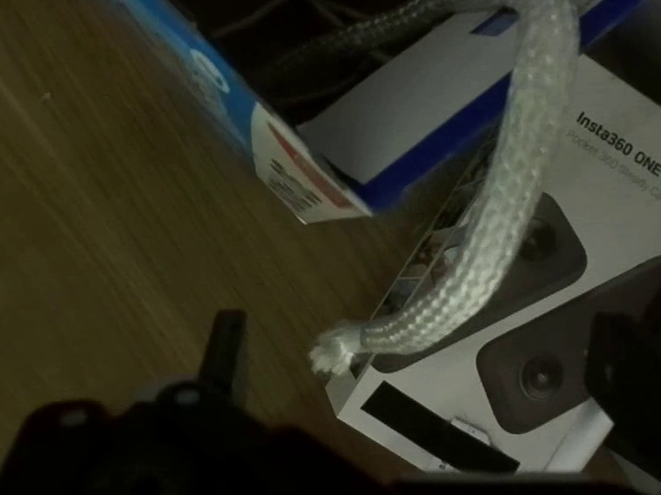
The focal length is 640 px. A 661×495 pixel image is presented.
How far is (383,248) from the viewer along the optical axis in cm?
38.7

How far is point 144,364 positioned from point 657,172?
302 millimetres

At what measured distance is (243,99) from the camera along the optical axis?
157 millimetres

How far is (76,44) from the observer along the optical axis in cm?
36.4

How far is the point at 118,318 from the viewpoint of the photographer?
0.374m

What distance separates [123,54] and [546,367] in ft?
0.955

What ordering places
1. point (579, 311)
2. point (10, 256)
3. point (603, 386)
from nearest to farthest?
point (603, 386) < point (579, 311) < point (10, 256)

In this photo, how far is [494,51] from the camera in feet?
0.582

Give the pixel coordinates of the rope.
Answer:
[528, 101]

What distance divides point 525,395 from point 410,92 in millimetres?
202

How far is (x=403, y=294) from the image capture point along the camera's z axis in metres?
0.351

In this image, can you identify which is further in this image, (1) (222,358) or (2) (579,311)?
(2) (579,311)

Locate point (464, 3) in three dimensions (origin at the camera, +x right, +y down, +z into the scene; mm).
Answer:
(43, -79, 207)

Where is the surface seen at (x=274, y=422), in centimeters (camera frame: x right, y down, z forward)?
(-3.4, 10.6, 38.6)

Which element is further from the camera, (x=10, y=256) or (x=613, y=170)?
(x=10, y=256)

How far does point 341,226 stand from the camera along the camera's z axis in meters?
0.384

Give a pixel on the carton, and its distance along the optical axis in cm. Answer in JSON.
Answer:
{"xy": [549, 293], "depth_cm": 33.1}

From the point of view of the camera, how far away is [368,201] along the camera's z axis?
154 mm
